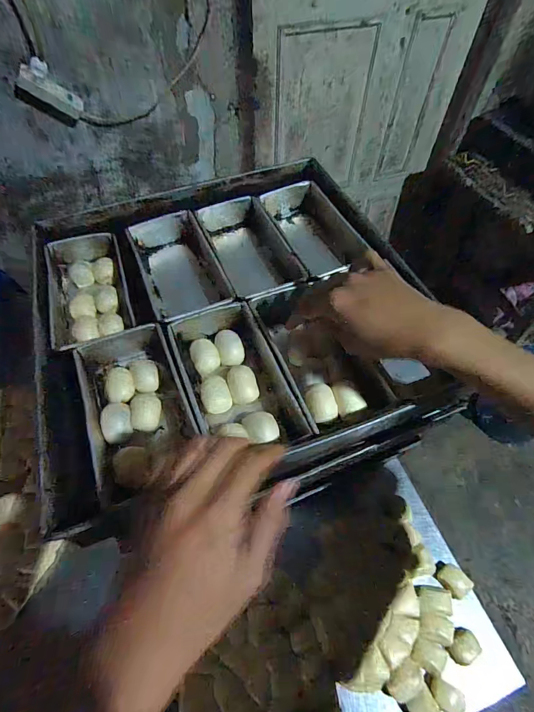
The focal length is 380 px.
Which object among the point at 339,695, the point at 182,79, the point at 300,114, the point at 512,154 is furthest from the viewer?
the point at 512,154

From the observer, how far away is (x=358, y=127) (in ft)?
4.535

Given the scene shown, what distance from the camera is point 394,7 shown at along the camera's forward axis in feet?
3.632

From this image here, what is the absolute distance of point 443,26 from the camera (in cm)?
118.9

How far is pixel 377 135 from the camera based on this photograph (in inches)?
56.50

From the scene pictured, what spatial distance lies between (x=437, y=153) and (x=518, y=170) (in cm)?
31.2

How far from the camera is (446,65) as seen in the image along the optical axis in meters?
1.301

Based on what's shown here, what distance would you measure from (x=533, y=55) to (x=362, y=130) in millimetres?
560

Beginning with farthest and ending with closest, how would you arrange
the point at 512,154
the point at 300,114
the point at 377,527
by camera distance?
1. the point at 512,154
2. the point at 300,114
3. the point at 377,527

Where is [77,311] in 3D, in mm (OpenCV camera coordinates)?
(-253, -60, 503)

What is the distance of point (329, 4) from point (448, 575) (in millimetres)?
1388

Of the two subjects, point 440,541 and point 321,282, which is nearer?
point 321,282

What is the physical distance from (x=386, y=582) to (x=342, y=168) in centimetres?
143.6

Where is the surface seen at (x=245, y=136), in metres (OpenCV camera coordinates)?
(-0.067, -0.692, 1.187)

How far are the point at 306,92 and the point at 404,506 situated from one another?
1.259 m

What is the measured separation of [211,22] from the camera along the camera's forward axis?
0.908m

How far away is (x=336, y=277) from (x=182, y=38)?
84.4 centimetres

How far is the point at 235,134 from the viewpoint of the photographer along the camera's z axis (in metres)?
1.153

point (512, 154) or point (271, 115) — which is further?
point (512, 154)

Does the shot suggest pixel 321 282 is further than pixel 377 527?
No

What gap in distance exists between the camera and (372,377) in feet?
1.371

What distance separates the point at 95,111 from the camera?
94.7cm

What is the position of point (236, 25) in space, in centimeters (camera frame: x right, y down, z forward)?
(-7.6, -82.6, 94.0)
